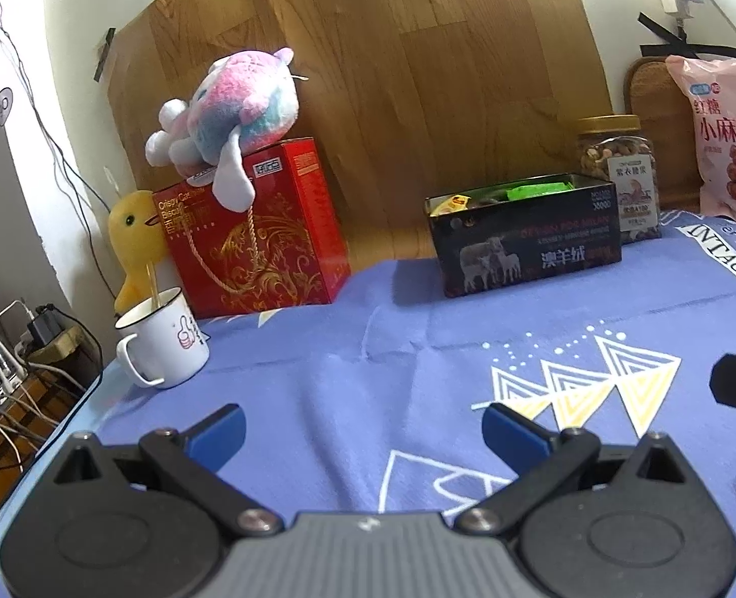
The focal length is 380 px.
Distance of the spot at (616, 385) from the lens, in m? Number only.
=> 0.192
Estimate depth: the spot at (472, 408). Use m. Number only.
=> 0.219
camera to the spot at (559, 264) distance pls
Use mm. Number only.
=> 342
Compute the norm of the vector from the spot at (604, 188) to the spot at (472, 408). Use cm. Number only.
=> 26.2
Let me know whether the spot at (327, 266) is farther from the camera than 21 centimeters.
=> Yes.
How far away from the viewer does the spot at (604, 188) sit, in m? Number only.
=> 0.309
